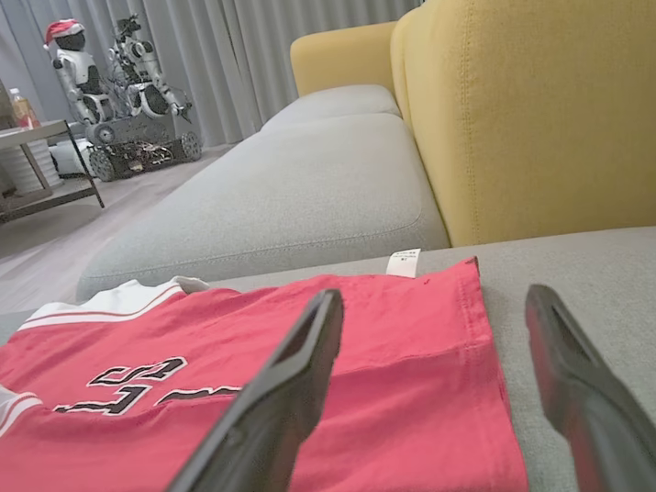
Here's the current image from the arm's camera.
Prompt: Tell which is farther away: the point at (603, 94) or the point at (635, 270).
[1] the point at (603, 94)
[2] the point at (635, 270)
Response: 1

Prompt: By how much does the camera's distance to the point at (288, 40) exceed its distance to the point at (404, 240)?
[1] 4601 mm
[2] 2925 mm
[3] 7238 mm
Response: 2

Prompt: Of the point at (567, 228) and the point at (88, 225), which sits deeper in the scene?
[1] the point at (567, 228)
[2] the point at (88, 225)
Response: 2

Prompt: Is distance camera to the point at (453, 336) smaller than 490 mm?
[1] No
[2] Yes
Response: 2

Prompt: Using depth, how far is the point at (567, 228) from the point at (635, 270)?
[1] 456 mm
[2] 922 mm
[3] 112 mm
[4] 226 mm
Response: 4

